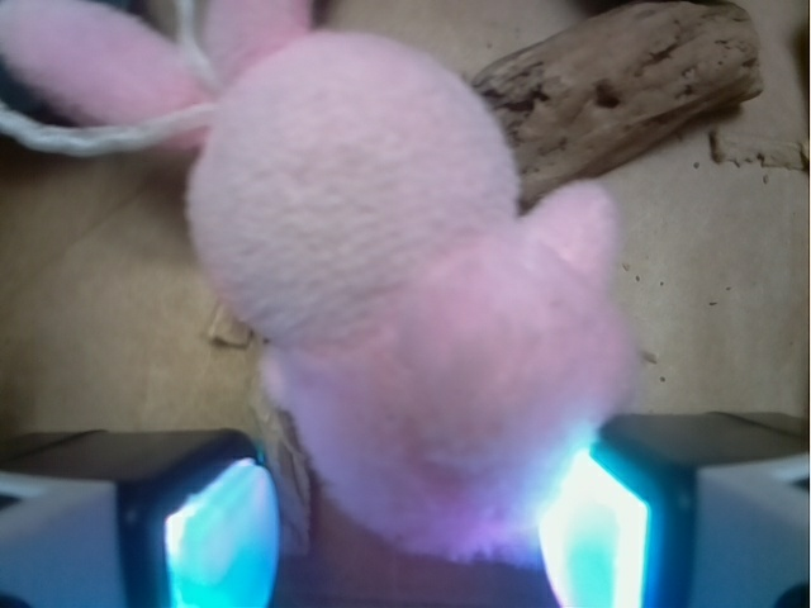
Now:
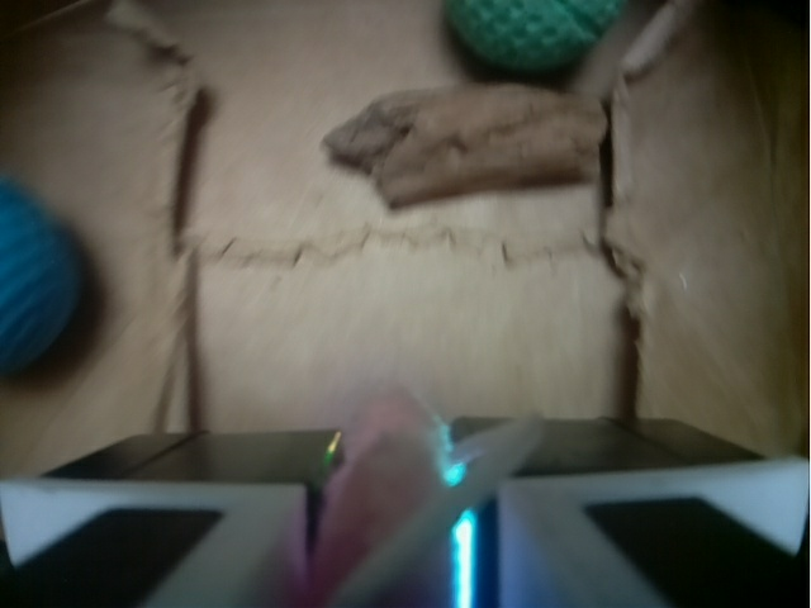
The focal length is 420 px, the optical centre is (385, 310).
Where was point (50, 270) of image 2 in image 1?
moved
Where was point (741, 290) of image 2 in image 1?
out of view
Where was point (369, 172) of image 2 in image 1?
moved
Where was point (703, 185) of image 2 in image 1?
out of view
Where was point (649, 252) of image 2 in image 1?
out of view
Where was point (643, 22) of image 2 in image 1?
out of view
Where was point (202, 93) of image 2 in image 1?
out of view
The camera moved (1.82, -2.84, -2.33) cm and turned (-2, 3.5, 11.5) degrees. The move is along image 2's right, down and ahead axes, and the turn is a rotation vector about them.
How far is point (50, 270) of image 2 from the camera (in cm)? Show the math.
Match in image 1: it moved, so can't triangulate
Depth ≈ 7.5 cm
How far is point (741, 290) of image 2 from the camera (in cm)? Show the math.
Match in image 1: out of view, so can't triangulate
Depth ≈ 10.3 cm
